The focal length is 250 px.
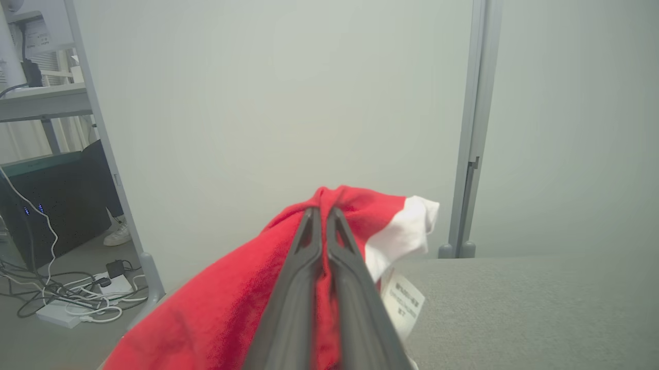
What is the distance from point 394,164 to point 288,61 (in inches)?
14.83

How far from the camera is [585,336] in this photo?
0.940 feet

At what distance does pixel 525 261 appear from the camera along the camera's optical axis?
0.464m

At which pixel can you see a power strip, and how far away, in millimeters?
(77, 303), 935 millimeters

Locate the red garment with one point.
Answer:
[231, 313]

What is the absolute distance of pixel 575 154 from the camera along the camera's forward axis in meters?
0.669

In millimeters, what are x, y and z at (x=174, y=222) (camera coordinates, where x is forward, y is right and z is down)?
(763, -470, 79)

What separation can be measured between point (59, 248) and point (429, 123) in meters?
1.758

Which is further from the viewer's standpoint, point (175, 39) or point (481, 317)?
point (175, 39)

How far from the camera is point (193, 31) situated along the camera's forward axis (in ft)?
1.948

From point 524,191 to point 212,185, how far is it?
894 millimetres

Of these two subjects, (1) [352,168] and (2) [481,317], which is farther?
(1) [352,168]

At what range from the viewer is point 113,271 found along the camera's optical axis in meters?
1.083

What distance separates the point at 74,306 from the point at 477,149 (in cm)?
151.4

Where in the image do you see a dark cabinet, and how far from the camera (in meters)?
(51, 205), 1.121 meters

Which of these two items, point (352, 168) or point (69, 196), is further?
point (69, 196)

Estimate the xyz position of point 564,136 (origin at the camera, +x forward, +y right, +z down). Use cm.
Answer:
(65.6, 63.3, -16.3)

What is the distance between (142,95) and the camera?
64.3 cm

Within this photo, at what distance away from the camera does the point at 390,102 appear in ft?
2.105

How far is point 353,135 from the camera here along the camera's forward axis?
67.0 centimetres
